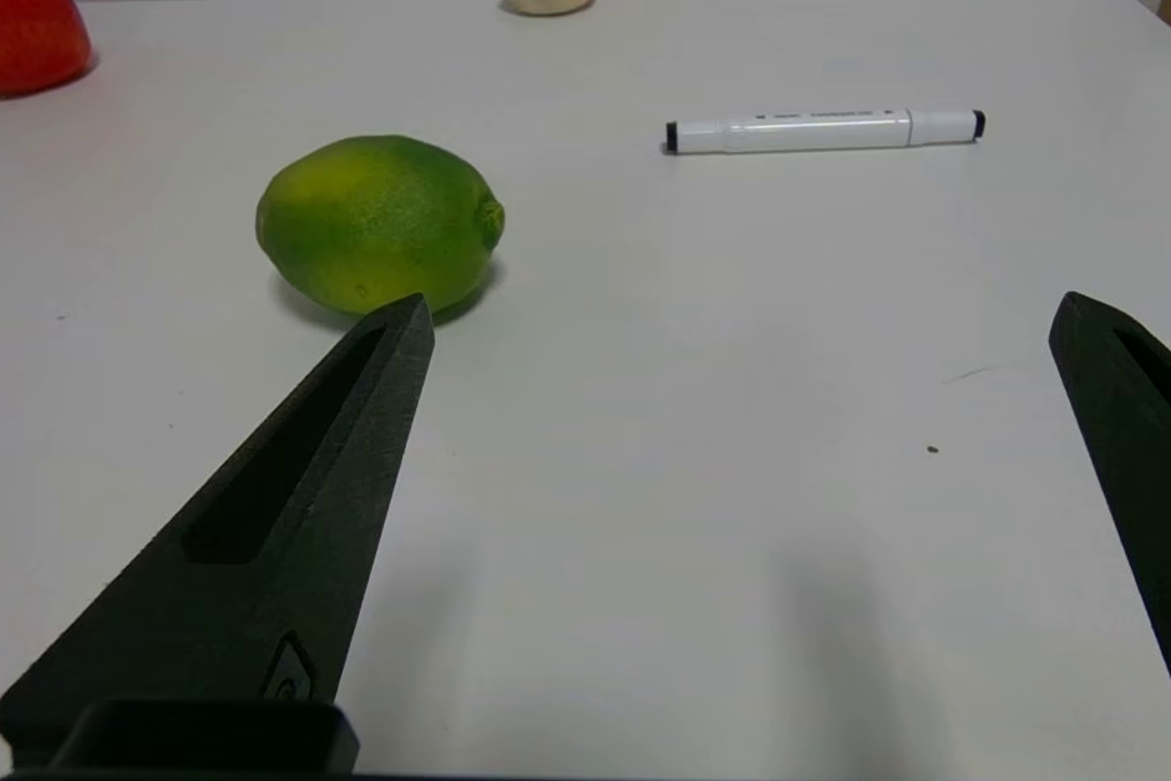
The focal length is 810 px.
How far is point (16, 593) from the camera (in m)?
0.218
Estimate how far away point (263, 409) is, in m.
0.265
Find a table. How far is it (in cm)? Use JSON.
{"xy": [663, 425], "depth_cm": 26.0}
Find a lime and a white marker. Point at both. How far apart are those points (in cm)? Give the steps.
Lime: at (379, 224), depth ≈ 26.8 cm
White marker: at (822, 131), depth ≈ 38.7 cm
Offset across the image ≈ 18.2 cm
Depth offset = 38.7 - 26.8 = 11.9 cm
Straight-line distance = √(offset across the image² + depth offset²) = √(18.2² + 11.9²) = 21.7 cm
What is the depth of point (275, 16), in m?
0.562
